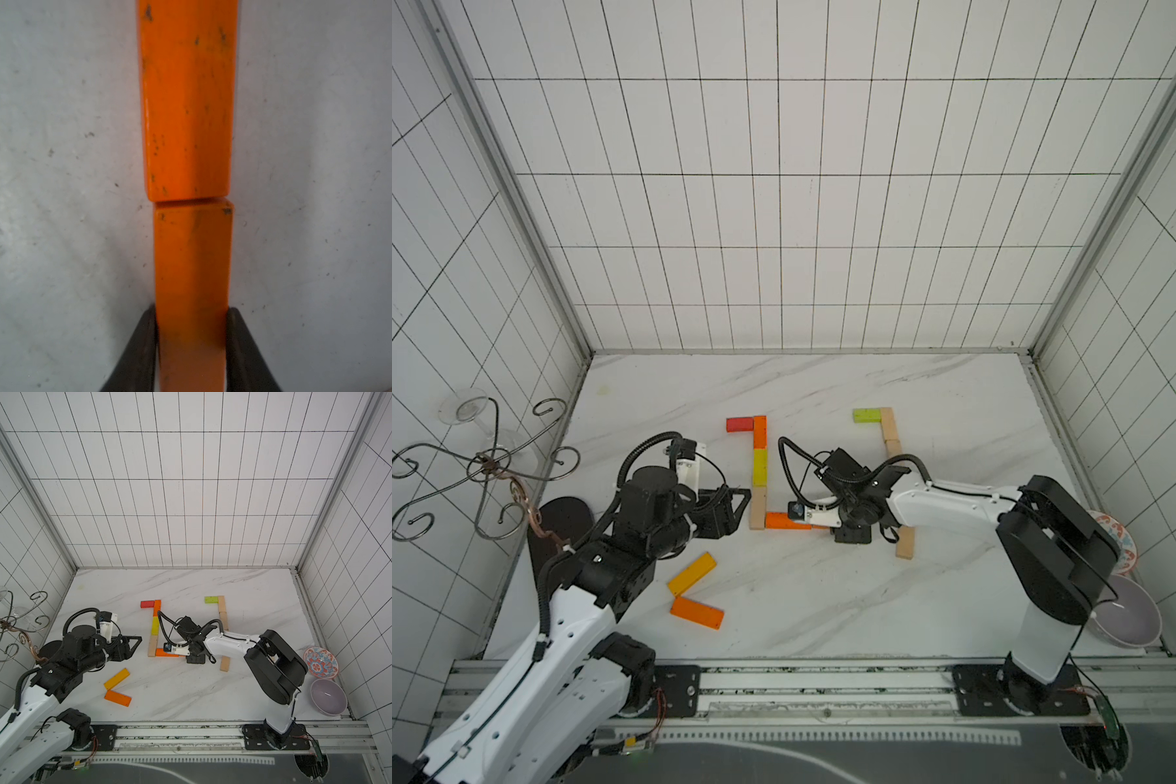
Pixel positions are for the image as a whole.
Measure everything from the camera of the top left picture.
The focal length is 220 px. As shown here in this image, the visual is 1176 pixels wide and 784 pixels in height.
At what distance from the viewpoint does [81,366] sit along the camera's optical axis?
0.092 meters

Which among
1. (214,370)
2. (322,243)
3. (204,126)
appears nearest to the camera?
(204,126)

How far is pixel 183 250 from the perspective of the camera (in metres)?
0.078

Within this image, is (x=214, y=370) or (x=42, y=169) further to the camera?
(x=214, y=370)

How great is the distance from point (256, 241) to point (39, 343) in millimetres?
97

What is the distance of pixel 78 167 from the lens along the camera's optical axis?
7.3 cm

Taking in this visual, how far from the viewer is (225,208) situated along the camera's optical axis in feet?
0.254

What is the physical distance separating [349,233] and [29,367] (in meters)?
0.159

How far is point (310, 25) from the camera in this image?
0.284 ft

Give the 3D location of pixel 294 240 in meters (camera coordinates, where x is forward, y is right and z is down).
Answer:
(0.111, 0.049, 0.021)

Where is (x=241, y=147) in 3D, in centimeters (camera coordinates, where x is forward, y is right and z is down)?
(9.0, 1.8, -1.8)

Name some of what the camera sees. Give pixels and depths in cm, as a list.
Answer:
- placed orange block (187, 101): 6.7 cm
- held orange block (193, 264): 7.9 cm

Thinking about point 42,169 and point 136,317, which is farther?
point 136,317

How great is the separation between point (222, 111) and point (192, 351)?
0.085 meters

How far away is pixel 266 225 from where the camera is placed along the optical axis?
0.103m

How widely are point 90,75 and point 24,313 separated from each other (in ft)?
0.269

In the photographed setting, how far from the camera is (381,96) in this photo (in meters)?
0.105

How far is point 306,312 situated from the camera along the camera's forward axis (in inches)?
4.97
